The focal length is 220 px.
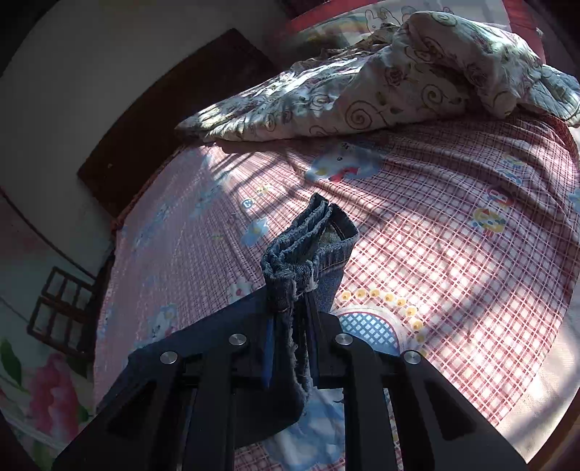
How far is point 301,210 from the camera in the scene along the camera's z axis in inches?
13.56

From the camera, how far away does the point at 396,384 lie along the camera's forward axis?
0.060m

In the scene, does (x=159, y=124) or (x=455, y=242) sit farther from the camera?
(x=159, y=124)

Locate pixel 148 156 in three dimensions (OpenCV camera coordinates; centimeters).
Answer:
(-109.4, -66.5, 138.3)

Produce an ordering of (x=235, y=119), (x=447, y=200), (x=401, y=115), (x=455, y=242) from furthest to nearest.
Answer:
1. (x=235, y=119)
2. (x=401, y=115)
3. (x=447, y=200)
4. (x=455, y=242)

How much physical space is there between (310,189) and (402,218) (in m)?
0.174

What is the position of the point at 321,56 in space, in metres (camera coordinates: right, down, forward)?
(0.177, -1.062, 0.937)

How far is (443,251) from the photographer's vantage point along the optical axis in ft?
0.614

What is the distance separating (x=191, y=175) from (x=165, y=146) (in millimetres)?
908

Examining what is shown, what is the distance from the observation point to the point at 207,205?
58.4 centimetres

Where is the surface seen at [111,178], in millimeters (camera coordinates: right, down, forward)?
(-1418, -508, 1301)

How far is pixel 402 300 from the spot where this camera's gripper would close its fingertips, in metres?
0.124

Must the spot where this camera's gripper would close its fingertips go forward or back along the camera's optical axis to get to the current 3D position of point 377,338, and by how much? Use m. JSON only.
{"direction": "forward", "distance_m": 0.053}

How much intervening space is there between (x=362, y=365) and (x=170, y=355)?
67 millimetres

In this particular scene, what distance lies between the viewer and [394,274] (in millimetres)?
209

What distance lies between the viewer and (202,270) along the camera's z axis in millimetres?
408

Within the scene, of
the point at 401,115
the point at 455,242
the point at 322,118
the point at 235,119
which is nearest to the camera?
the point at 455,242

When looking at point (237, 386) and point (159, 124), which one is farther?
point (159, 124)

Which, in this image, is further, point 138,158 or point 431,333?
point 138,158

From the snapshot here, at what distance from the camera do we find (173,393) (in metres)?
0.050

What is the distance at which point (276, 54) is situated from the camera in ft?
4.313

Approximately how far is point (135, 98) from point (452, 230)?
2056mm

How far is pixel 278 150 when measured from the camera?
0.528 m

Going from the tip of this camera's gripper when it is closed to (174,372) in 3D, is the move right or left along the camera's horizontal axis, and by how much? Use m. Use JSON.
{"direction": "left", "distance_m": 0.039}

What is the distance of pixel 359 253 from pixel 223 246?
266 mm

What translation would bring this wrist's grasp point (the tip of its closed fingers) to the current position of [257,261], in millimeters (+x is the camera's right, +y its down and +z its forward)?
(-52, -8, 208)

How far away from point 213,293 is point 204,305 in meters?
0.026
